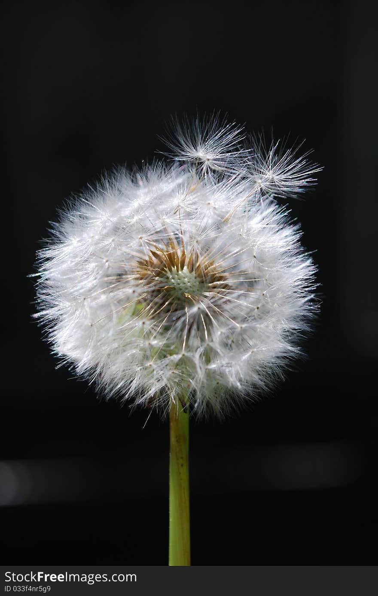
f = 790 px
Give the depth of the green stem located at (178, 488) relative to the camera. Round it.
12 cm
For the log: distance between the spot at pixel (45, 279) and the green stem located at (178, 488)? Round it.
4 cm
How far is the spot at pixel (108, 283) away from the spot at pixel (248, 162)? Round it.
3 cm
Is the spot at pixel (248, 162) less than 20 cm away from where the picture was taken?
yes
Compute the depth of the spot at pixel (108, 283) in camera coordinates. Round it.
13 cm
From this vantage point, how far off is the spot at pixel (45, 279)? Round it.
13 cm
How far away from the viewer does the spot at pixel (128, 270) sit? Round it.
13 cm
